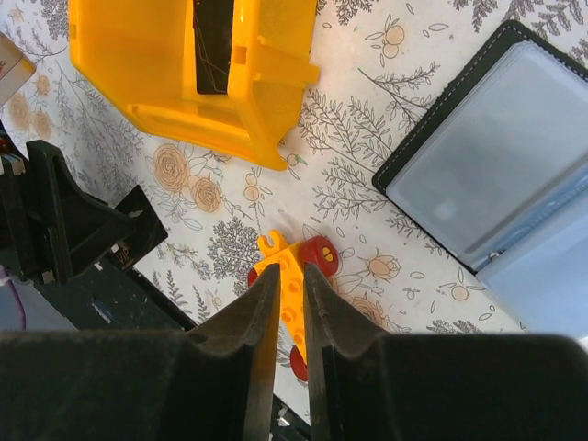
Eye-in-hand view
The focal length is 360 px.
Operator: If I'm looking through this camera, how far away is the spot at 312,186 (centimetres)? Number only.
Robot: 23.8
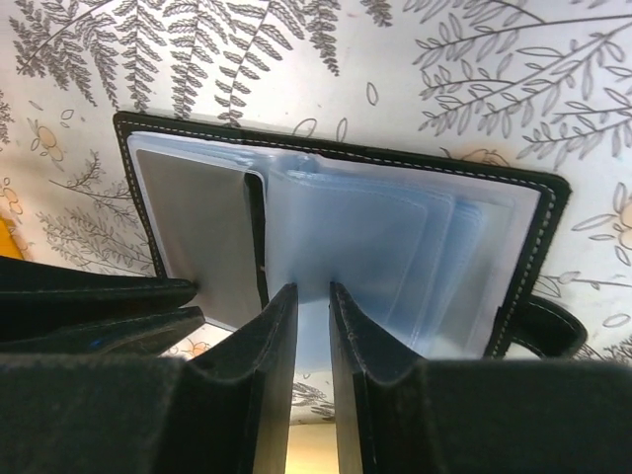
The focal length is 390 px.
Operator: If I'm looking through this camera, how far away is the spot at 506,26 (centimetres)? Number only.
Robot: 9.4
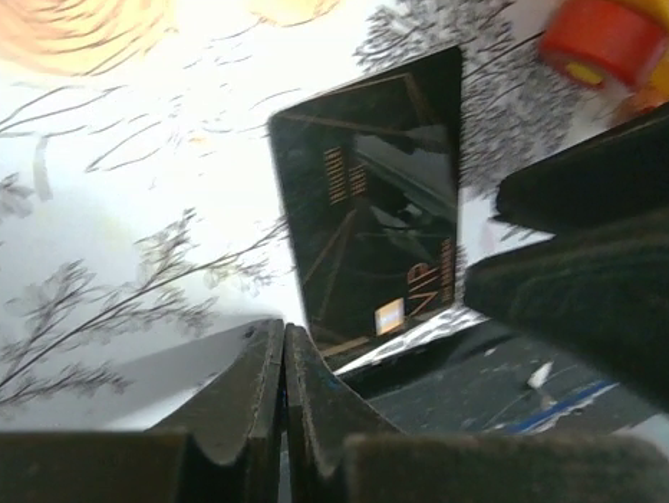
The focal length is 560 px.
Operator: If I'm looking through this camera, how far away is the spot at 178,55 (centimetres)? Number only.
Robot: 10.2
